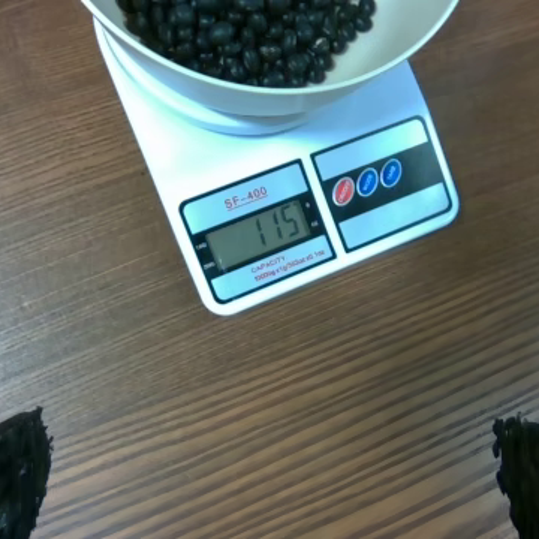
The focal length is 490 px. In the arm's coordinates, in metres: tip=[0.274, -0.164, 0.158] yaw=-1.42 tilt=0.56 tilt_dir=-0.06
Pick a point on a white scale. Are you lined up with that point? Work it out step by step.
White scale: pixel (404, 196)
Where the gripper would land: (242, 361)
Gap right in the picture: about 0.086 m
Gap up in the picture: about 0.090 m
Picture right, in the arm's axes = (cos(yaw), sin(yaw)) = (cos(-1.42), sin(-1.42)) = (0.150, -0.989)
Picture up, in the arm's axes = (-sin(yaw), cos(yaw)) = (0.989, 0.150)
Move = gap right * picture right + gap up * picture up = 0.086 * (0.150, -0.989) + 0.090 * (0.989, 0.150) = (0.102, -0.072) m
Target = tip + move = (0.274, -0.164) + (0.102, -0.072) = (0.376, -0.236) m
Length of the move = sqrt(0.102^2 + (-0.072)^2) = 0.125 m
Lined up (within 0.02 m)? 0.125 >= 0.02, so no
